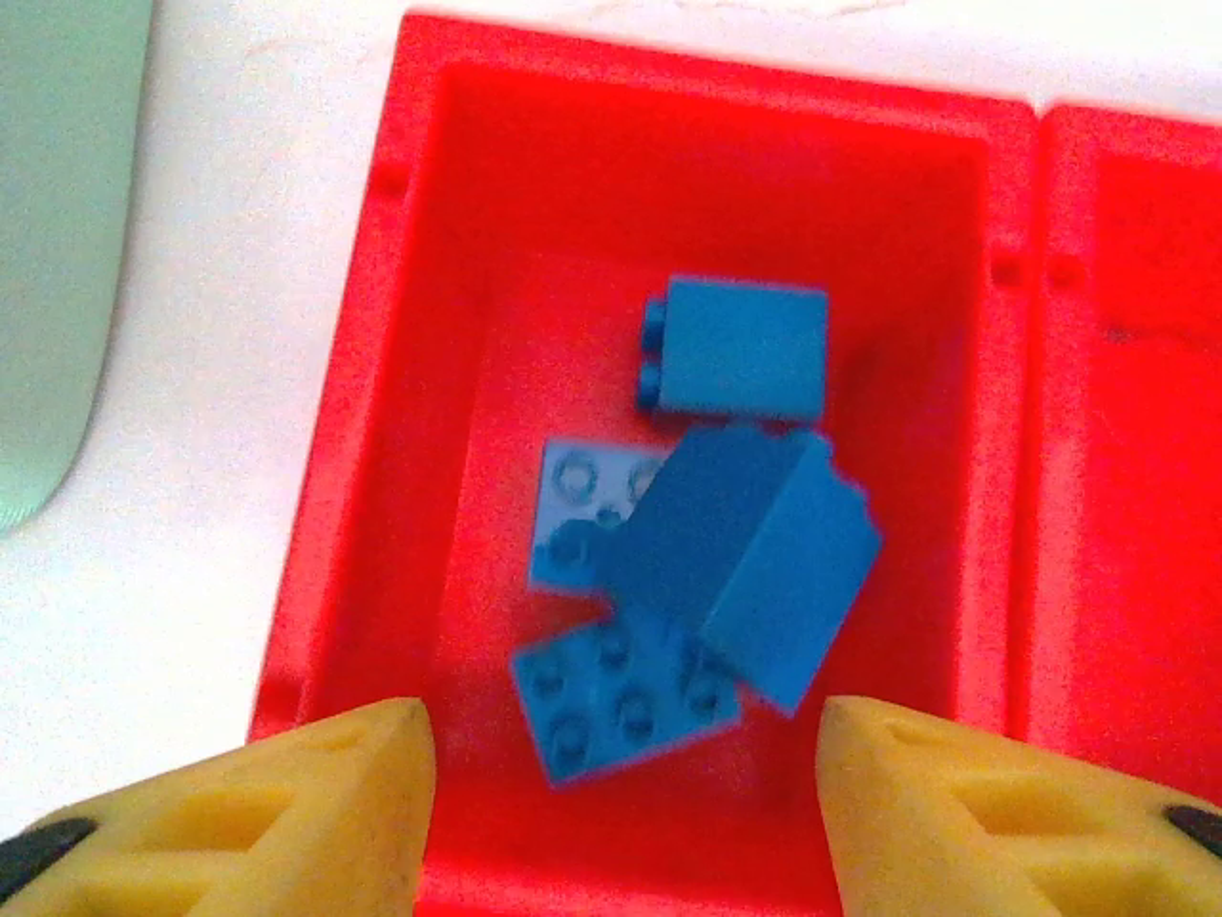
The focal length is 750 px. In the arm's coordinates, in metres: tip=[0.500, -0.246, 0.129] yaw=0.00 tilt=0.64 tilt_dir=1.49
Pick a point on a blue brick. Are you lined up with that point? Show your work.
Blue brick: pixel (617, 692)
Going straight down, the gripper lands at: (603, 677)
Gap right in the image ≈ 0.004 m
Gap up in the image ≈ -0.003 m
Image right, in the arm's axes = (cos(yaw), sin(yaw)) = (cos(0.00), sin(0.00)) = (1.000, 0.000)
Image up, in the arm's axes = (-sin(yaw), cos(yaw)) = (0.000, 1.000)
Move = gap right × image right + gap up × image up = 0.004 × (1.000, 0.000) + (-0.003) × (0.000, 1.000) = (0.004, -0.003) m
New position = tip + move = (0.500, -0.246) + (0.004, -0.003) = (0.504, -0.249) m
Length of the move = √(0.004² + (-0.003)²) = 0.005 m
Lined up (within 0.02 m)? 0.005 < 0.02, so yes
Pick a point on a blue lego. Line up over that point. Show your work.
Blue lego: pixel (739, 348)
Going straight down, the gripper lands at: (603, 677)
Gap right in the image ≈ 0.032 m
Gap up in the image ≈ 0.074 m
Image right, in the arm's axes = (cos(yaw), sin(yaw)) = (cos(0.00), sin(0.00)) = (1.000, 0.000)
Image up, in the arm's axes = (-sin(yaw), cos(yaw)) = (0.000, 1.000)
Move = gap right × image right + gap up × image up = 0.032 × (1.000, 0.000) + 0.074 × (0.000, 1.000) = (0.032, 0.074) m
New position = tip + move = (0.500, -0.246) + (0.032, 0.074) = (0.532, -0.172) m
Length of the move = √(0.032² + 0.074²) = 0.081 m
Already lined up (within 0.02 m)? 0.081 ≥ 0.02, so no
